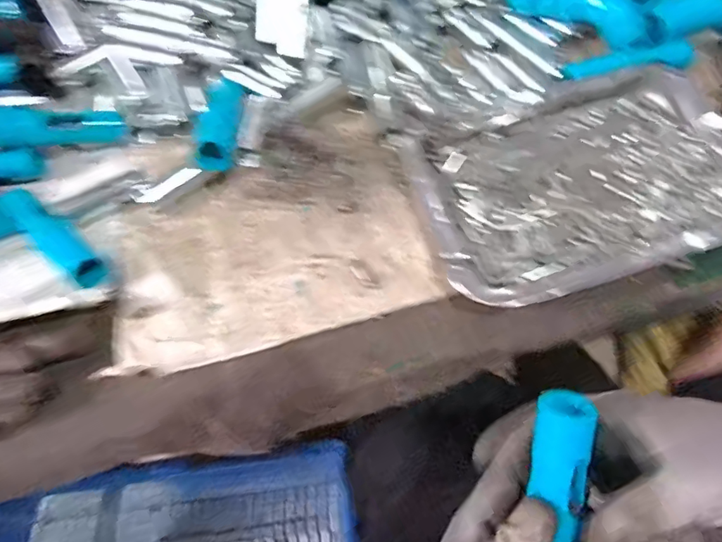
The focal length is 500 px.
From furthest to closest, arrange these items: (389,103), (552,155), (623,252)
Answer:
(389,103) > (552,155) > (623,252)

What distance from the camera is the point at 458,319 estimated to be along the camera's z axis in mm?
347

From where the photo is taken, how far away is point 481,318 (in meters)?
0.345

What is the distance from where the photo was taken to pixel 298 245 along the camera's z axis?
399 mm

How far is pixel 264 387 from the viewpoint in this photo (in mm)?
349

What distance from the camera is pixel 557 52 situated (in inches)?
18.15

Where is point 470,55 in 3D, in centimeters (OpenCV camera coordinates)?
(10.9, -21.4, 47.8)

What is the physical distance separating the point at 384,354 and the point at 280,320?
79 millimetres

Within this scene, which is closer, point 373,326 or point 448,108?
point 373,326

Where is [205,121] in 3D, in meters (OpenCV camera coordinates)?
(-0.144, -0.140, 0.465)

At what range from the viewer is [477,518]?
0.285 meters

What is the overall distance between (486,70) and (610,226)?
0.197 metres

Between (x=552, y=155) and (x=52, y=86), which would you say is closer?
(x=552, y=155)

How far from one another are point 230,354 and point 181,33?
355 mm

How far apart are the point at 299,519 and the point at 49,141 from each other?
0.467m

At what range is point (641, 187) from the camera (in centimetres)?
38.1

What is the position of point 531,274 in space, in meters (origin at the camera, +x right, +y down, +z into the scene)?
(0.122, 0.002, 0.348)

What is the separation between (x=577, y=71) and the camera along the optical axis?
440 millimetres

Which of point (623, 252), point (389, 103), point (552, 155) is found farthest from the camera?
point (389, 103)

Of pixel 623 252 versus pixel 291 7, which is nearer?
pixel 623 252

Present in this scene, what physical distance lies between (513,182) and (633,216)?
0.308 ft

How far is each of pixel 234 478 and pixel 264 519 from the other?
0.058 meters

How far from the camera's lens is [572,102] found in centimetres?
42.7
